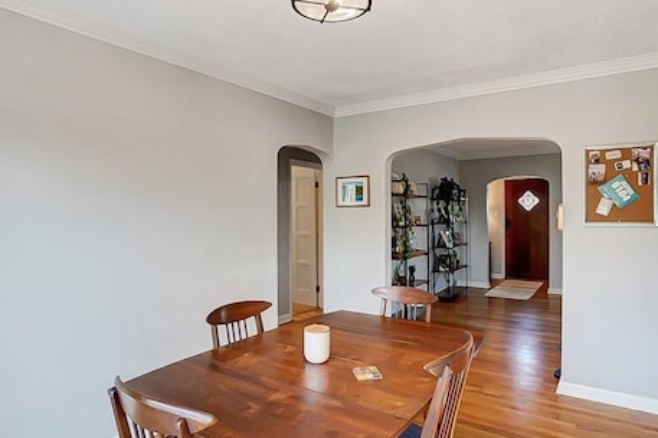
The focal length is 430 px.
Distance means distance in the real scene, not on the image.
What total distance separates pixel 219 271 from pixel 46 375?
4.11 ft

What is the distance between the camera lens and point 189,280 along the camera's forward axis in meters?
2.99

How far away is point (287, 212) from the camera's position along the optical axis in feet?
17.9

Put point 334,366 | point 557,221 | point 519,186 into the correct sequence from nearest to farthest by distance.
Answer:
1. point 334,366
2. point 557,221
3. point 519,186

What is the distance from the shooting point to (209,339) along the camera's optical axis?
3.12 metres

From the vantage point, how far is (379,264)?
4.13 m

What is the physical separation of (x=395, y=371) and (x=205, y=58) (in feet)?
7.89

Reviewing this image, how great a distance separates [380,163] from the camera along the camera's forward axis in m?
4.13

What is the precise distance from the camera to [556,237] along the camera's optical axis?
25.1 ft

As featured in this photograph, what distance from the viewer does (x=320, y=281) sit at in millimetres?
6005

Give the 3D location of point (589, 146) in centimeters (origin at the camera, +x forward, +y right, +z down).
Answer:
(315, 191, -53)

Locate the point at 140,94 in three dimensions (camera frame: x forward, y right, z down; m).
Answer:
(2.67, -1.18, -0.78)

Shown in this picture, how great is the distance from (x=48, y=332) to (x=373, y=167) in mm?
2920

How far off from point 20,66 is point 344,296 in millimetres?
3161

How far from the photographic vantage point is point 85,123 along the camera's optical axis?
2.39m

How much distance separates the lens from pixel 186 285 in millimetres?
2968

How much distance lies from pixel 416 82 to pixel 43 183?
2.72m

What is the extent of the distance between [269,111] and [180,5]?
149 cm

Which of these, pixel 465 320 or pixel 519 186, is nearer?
pixel 465 320

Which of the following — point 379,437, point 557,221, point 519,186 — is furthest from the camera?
point 519,186

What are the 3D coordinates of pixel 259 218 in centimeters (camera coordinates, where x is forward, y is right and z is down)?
(357, -58, 0)

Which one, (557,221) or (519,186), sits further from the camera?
(519,186)
